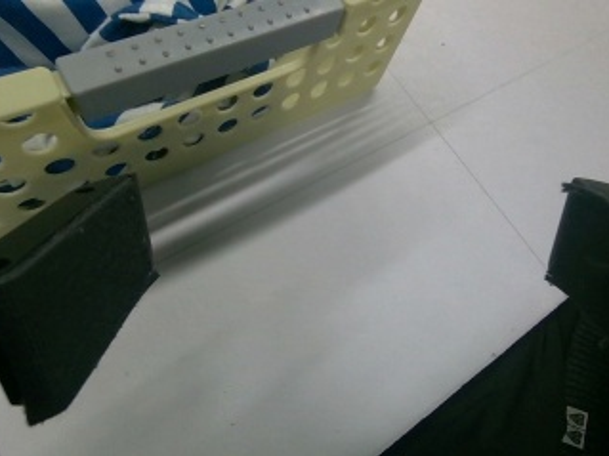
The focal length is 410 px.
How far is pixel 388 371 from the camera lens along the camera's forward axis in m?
0.16

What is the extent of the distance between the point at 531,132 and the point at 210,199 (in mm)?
171

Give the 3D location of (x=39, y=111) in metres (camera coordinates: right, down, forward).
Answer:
(-0.065, -0.029, 0.103)

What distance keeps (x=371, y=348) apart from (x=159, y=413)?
0.270ft

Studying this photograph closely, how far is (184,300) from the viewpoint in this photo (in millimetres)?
163

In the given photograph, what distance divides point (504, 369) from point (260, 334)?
4.06 inches

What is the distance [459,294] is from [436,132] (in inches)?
3.26

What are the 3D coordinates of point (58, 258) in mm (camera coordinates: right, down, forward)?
(-37, 5, 64)

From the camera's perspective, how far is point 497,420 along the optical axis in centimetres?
16.3

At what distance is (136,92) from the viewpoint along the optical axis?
10.5 cm

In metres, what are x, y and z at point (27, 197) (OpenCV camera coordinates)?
(-0.090, -0.010, 0.137)

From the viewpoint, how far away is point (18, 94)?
9.4cm

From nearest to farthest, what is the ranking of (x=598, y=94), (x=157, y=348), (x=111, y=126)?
(x=111, y=126) → (x=157, y=348) → (x=598, y=94)

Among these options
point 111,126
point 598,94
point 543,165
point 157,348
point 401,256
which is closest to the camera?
point 111,126

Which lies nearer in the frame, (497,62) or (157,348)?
(157,348)

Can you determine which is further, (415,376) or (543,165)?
(543,165)

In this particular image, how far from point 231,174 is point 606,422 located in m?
0.19

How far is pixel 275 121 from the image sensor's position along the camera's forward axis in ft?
0.60

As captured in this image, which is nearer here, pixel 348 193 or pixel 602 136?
pixel 348 193

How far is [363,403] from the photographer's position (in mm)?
158

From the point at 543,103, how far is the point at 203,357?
0.22 meters

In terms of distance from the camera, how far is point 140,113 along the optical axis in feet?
0.45

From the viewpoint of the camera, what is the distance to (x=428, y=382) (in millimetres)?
163
